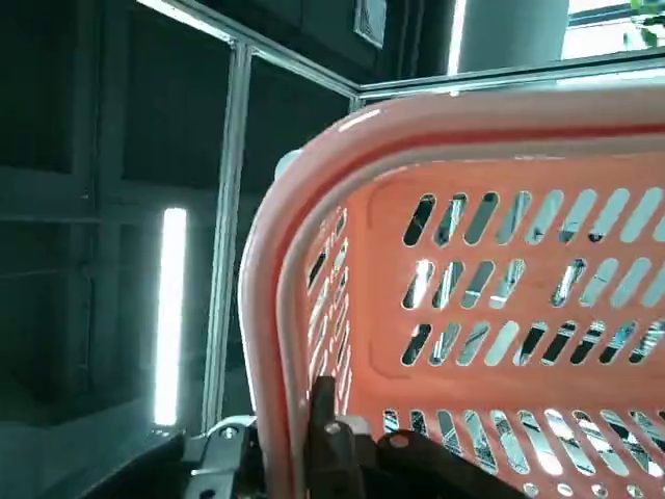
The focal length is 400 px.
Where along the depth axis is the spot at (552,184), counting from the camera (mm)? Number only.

224

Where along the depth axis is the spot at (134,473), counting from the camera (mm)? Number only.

91

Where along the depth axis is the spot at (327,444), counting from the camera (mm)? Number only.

102

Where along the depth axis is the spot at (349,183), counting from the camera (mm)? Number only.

90

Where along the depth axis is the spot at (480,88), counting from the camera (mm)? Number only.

1158

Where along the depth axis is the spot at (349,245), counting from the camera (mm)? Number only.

231

